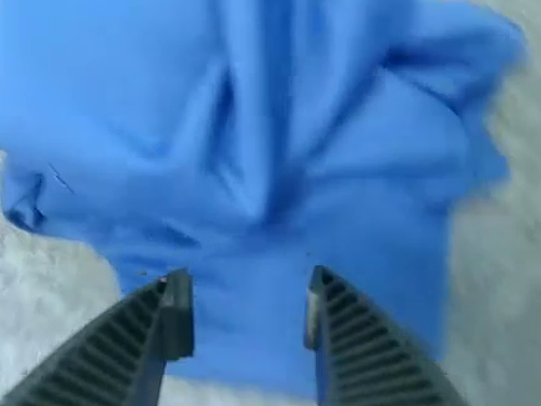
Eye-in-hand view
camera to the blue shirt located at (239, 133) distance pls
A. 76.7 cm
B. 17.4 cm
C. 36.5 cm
B

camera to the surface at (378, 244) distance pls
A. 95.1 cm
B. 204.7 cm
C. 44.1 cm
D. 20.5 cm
D

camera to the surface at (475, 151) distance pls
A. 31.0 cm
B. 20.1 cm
B

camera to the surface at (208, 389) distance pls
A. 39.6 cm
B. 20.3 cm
B

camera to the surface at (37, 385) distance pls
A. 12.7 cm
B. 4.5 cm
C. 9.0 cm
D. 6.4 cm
C

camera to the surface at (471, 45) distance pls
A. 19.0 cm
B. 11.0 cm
A

